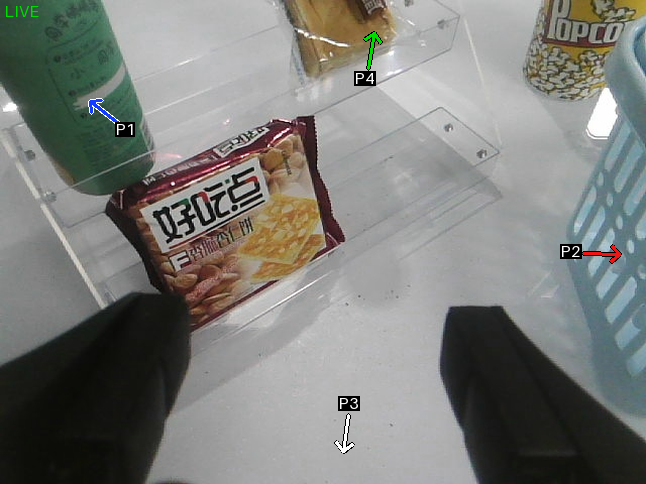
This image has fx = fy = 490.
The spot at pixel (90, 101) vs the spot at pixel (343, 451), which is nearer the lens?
spot at pixel (90, 101)
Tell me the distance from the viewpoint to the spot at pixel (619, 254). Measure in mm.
333
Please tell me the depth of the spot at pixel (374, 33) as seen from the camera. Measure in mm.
371
